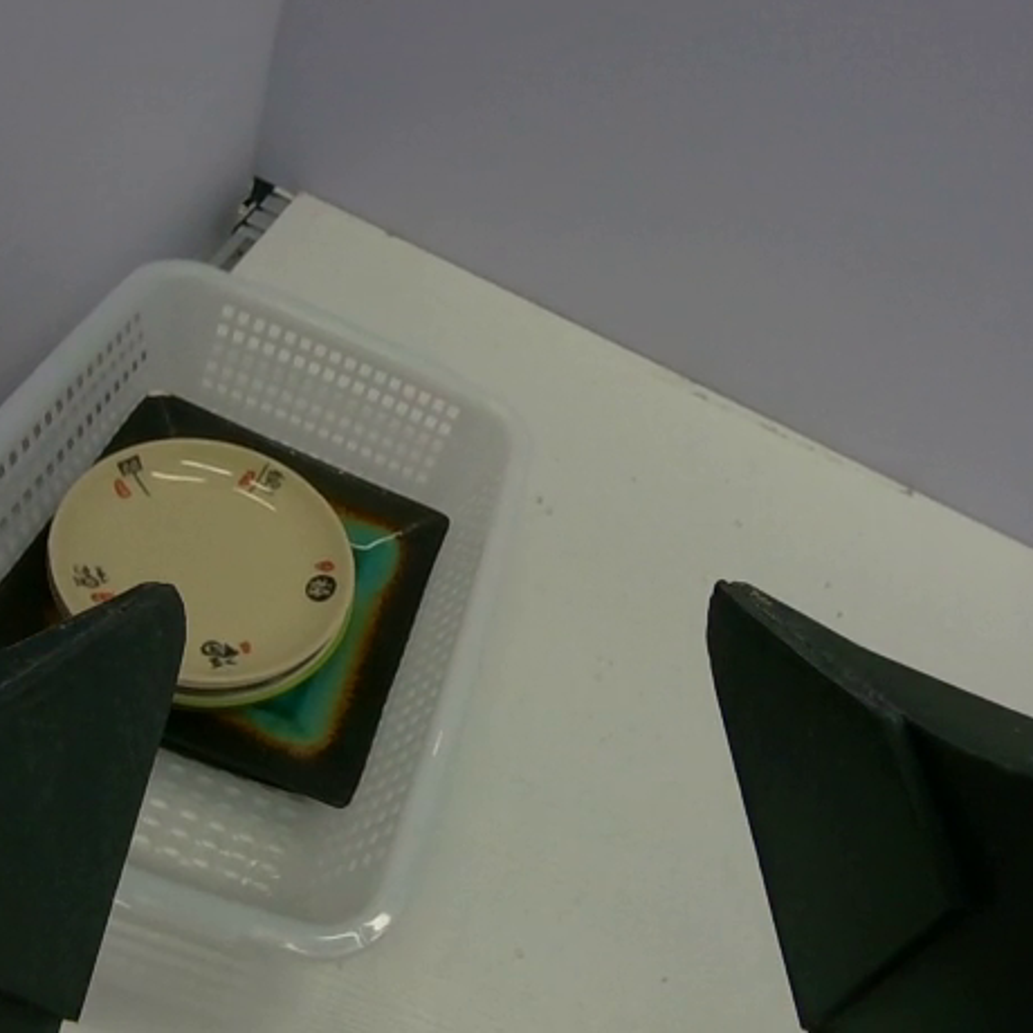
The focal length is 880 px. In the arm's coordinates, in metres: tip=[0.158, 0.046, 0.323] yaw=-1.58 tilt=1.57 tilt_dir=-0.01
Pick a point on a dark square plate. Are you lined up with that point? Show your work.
Dark square plate: pixel (304, 742)
Where the gripper would land if it went straight down: (244, 933)
Gap right in the image ≈ 0.021 m
Gap up in the image ≈ 0.104 m
Image right, in the arm's axes = (cos(yaw), sin(yaw)) = (cos(-1.58), sin(-1.58)) = (-0.009, -1.000)
Image up, in the arm's axes = (-sin(yaw), cos(yaw)) = (1.000, -0.009)
Move = gap right × image right + gap up × image up = 0.021 × (-0.009, -1.000) + 0.104 × (1.000, -0.009) = (0.104, -0.022) m
New position = tip + move = (0.158, 0.046) + (0.104, -0.022) = (0.262, 0.024) m
Distance to move = √(0.104² + (-0.022)²) = 0.106 m
Lined up (within 0.02 m)? 0.106 ≥ 0.02, so no
